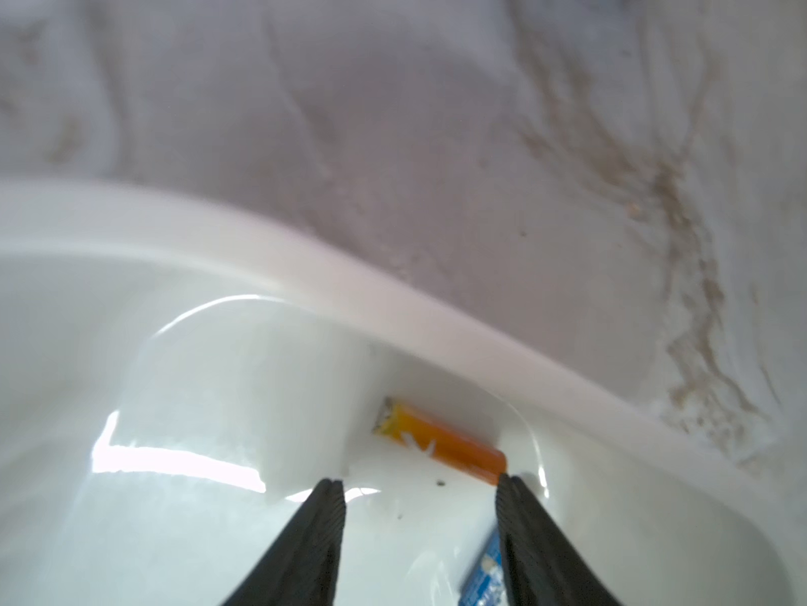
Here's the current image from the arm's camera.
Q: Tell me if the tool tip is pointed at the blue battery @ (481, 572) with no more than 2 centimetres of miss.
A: No
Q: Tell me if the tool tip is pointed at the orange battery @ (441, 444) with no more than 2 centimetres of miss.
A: Yes
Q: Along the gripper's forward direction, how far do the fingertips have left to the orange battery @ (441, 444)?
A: Depth-wise, along the approach, the orange battery @ (441, 444) lies in front of the fingers by 0.012 metres.
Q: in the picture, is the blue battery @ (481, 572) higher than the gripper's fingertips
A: No.
